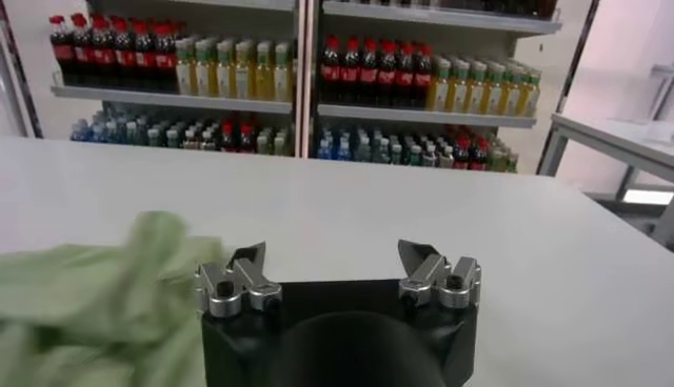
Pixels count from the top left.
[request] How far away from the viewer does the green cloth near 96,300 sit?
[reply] I'd estimate 26.1 centimetres.
